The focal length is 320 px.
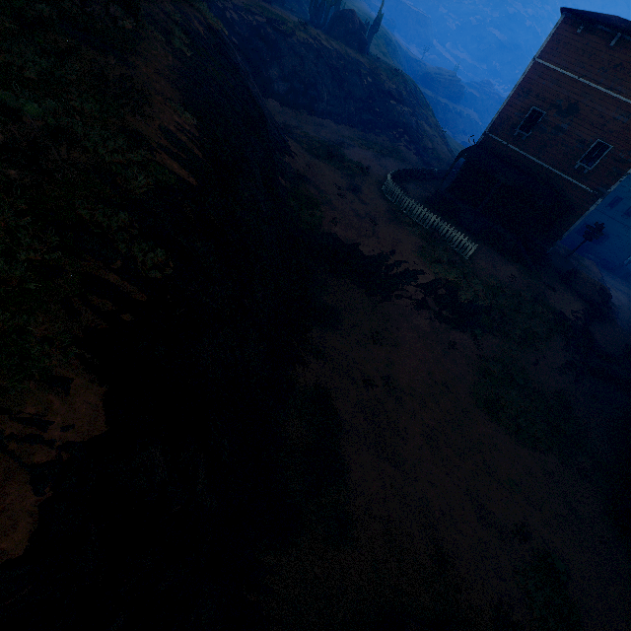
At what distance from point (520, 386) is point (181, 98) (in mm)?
17514

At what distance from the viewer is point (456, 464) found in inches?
412

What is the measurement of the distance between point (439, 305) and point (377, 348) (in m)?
5.00

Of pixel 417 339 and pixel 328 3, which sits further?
pixel 328 3

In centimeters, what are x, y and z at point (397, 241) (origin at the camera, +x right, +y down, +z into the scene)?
(441, -399, 1689)

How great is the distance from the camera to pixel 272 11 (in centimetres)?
2817

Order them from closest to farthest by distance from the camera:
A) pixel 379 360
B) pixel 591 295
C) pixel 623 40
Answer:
pixel 379 360 → pixel 623 40 → pixel 591 295

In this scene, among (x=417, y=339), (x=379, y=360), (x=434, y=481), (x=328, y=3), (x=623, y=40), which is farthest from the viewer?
(x=328, y=3)

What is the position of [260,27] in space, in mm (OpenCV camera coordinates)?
(-4604, -24266, 26547)

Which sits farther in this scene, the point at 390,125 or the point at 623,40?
the point at 390,125

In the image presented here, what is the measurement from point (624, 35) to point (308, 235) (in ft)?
62.1

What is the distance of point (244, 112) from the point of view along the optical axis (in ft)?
42.5

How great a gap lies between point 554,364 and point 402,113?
31.1 metres

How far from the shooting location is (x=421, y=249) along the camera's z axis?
1709 cm

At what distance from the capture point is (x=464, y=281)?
1677 cm

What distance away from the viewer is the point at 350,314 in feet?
46.1

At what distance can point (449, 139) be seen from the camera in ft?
199

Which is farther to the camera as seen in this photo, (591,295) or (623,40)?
(591,295)

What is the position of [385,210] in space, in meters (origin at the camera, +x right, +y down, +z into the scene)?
(4.29, -6.40, 19.22)

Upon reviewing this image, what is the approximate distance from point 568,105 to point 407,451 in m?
21.3

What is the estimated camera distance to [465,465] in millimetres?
10539

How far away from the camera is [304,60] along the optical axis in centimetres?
2809

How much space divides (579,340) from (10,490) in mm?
23734
